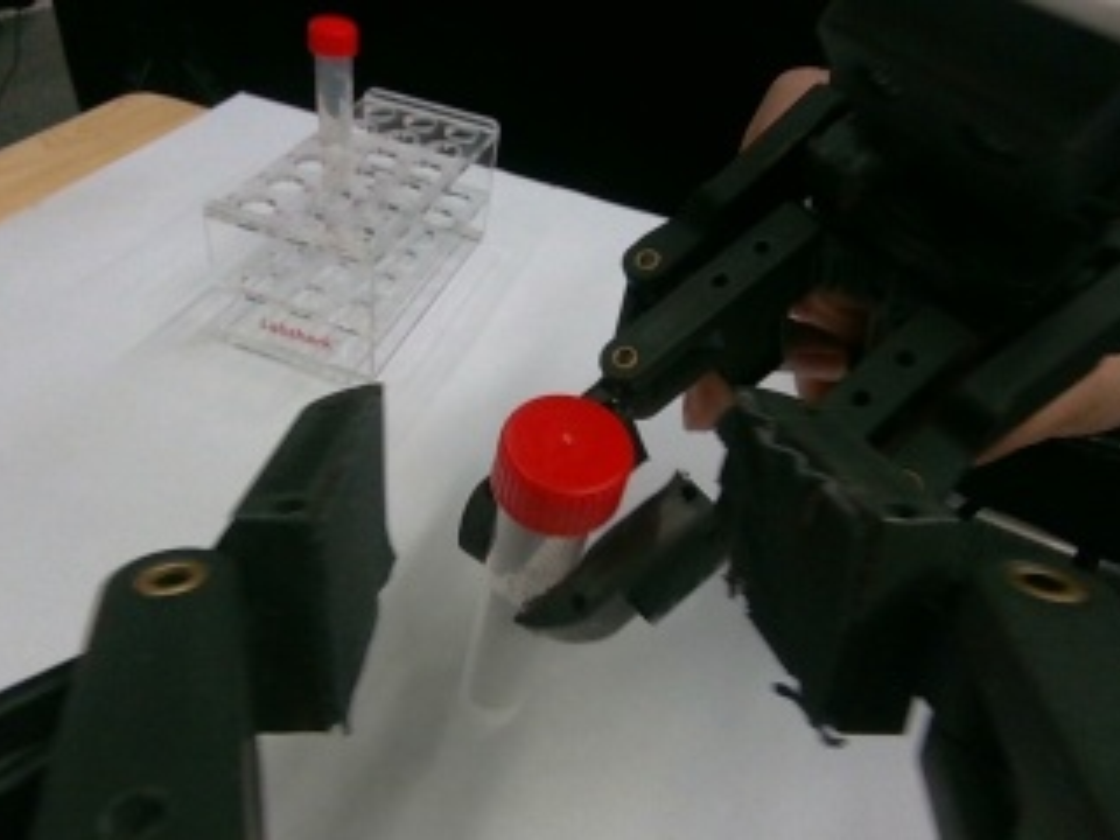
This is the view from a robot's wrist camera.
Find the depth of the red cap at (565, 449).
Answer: Depth: 0.117 m.
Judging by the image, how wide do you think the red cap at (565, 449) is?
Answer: I'd put it at 0.020 m.
